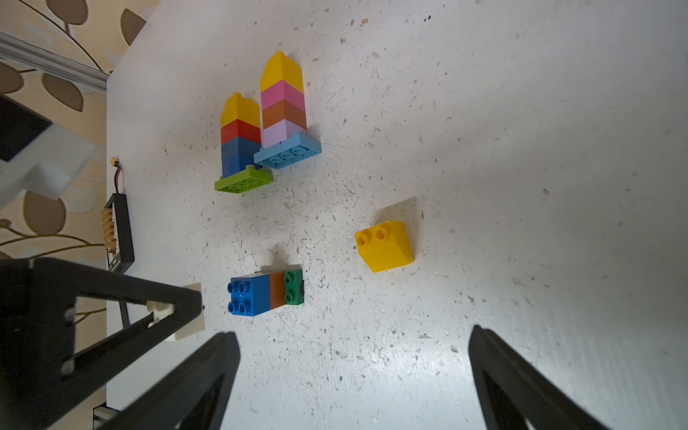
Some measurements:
Query: Should the yellow sloped brick at pixel (x=385, y=247) be moved right in order to line up with the stationary gripper?
Result: nope
Query: The yellow sloped brick at pixel (x=385, y=247) doesn't move, so does the lime plate at pixel (x=242, y=182) have to travel farther from the camera or closer to the camera to get to it?
Result: closer
Query: To align with the stationary gripper, must the lime plate at pixel (x=242, y=182) move right?
Result: yep
